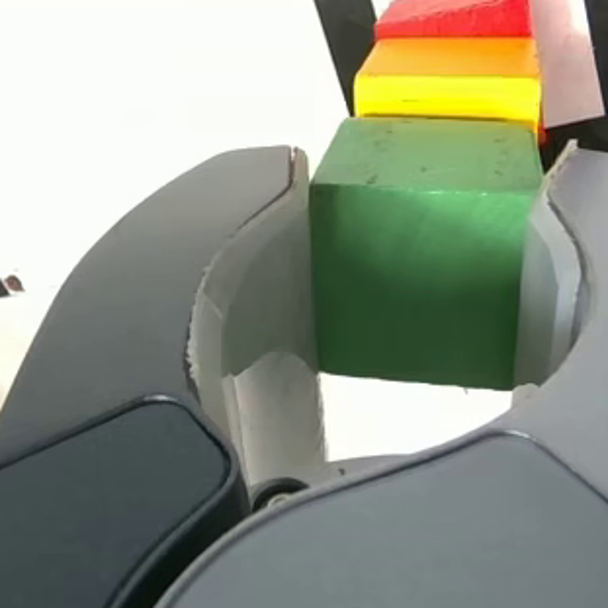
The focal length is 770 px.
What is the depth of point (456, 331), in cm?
12.1
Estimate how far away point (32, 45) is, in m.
0.275
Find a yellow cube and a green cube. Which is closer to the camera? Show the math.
Yellow cube: pixel (438, 79), depth ≈ 16.4 cm
Green cube: pixel (421, 202), depth ≈ 11.8 cm
Comparison: 11.8 < 16.4
Closer to the camera: green cube
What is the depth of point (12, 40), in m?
0.276
